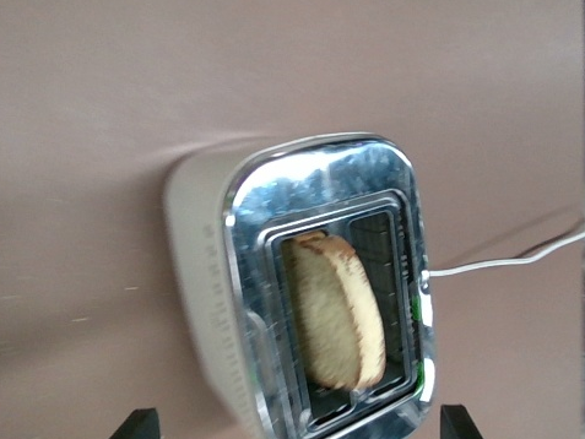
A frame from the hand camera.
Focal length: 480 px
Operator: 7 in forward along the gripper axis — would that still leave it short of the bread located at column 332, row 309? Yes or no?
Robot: no
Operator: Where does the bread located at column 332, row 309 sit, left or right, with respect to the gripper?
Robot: Should be right.
